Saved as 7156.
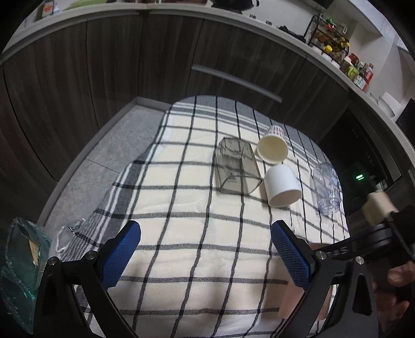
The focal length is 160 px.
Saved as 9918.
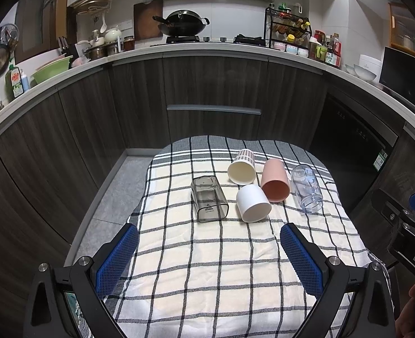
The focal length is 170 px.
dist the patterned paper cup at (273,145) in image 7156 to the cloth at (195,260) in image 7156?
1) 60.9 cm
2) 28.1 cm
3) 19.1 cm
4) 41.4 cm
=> 2
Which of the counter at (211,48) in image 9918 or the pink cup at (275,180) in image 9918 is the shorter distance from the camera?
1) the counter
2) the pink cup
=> 2
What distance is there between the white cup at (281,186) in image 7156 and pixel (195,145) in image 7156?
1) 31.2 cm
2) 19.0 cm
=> 2
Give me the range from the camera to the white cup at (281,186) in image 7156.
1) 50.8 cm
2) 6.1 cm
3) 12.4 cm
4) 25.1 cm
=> 4
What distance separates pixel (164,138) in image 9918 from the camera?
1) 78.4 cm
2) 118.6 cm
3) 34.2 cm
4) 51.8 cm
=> 2
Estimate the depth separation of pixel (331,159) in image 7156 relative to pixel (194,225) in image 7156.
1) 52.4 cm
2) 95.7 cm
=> 1
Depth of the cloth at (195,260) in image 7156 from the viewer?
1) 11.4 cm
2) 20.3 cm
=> 2
